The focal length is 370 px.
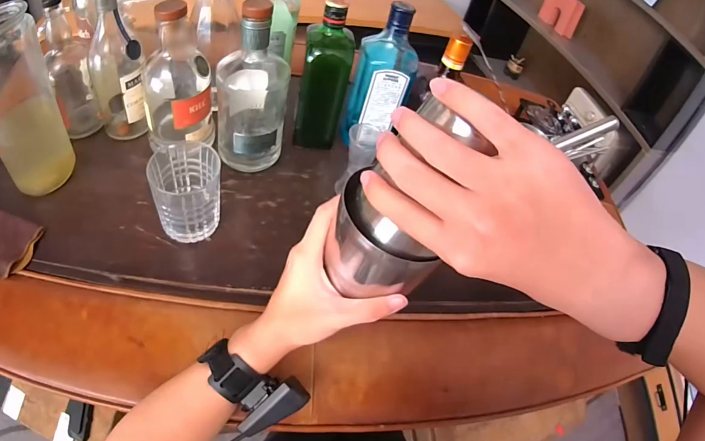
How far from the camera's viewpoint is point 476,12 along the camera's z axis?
1.509 m

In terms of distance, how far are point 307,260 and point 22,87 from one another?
1.313ft

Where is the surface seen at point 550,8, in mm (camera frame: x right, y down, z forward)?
(857, -844, 1197)

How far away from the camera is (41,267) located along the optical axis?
331 mm

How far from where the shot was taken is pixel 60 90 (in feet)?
1.264

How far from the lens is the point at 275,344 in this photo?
289 millimetres

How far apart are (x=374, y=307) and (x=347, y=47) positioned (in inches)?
13.28

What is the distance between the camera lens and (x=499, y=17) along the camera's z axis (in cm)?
147.1

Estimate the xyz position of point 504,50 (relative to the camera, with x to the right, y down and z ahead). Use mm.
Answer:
(782, -815, 1597)

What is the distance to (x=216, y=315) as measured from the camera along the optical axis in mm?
364

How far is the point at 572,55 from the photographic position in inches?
43.12

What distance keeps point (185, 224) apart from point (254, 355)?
7.00 inches

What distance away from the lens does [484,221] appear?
0.176 meters

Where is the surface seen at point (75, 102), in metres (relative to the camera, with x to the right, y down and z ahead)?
(-0.412, -0.180, 0.428)

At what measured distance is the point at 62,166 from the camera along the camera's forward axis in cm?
38.4
